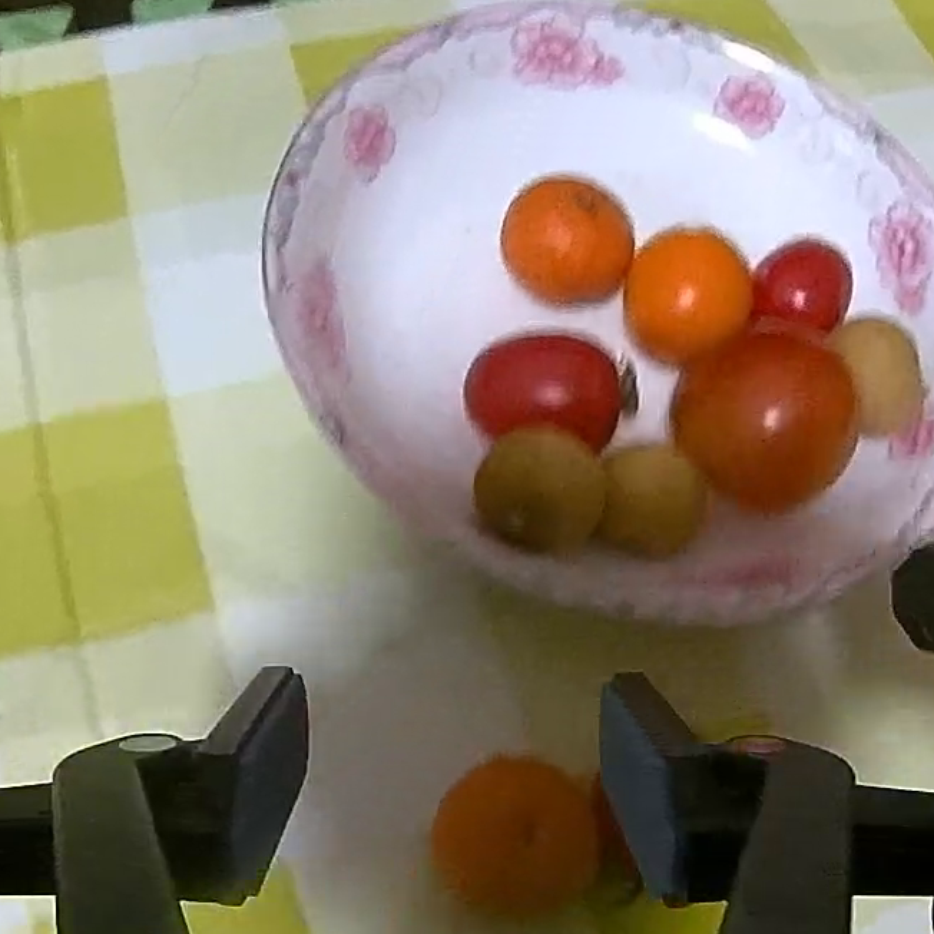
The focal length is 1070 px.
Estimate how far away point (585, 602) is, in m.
0.20
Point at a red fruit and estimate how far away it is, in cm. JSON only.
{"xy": [808, 280], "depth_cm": 25.2}
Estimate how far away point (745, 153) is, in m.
0.29
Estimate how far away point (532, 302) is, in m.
0.27
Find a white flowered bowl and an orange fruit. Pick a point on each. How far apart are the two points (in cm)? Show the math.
White flowered bowl: pixel (387, 280), depth ≈ 25.8 cm
Orange fruit: pixel (570, 241), depth ≈ 24.7 cm
Offset in the image plane ≈ 4.4 cm
Depth offset = 25.8 − 24.7 = 1.1 cm
Total distance = √(offset in the image plane² + depth offset²) = √(4.4² + 1.1²) = 4.5 cm
